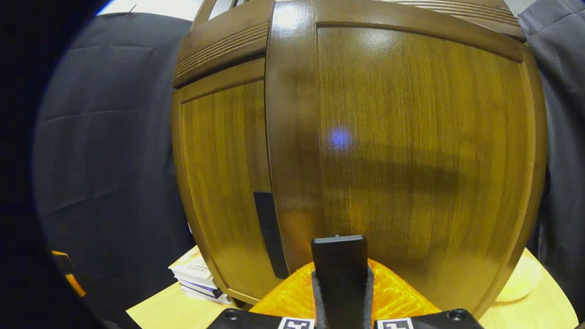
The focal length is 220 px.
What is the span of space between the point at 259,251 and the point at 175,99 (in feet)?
1.114

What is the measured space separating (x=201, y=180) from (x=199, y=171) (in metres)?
0.018

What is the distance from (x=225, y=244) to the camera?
355 mm

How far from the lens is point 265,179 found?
276 millimetres

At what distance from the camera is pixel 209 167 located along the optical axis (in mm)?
325

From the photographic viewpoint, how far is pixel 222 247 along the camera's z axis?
363 mm

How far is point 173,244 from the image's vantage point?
1.023 m

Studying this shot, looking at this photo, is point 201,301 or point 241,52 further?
point 201,301

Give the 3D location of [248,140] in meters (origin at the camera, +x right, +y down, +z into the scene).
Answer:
(-0.059, -0.036, 0.277)

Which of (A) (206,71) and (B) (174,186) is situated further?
(B) (174,186)

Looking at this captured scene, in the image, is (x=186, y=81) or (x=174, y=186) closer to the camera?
(x=186, y=81)

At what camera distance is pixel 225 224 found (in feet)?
1.109

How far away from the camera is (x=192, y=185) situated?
35.7 centimetres

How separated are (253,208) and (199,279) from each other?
40.3 cm

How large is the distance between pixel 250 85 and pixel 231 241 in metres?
0.283

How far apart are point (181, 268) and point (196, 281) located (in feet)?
0.233

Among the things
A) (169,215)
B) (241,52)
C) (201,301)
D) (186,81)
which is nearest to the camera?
(241,52)

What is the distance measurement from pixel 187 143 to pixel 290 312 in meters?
0.344

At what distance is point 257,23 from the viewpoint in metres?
0.250

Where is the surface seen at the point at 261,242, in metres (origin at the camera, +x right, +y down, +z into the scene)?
(-0.054, 0.134, 0.309)

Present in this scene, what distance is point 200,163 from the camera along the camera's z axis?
13.15 inches

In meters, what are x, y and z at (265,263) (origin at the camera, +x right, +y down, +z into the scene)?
(-0.054, 0.184, 0.319)

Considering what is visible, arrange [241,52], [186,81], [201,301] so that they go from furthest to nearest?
[201,301] > [186,81] > [241,52]
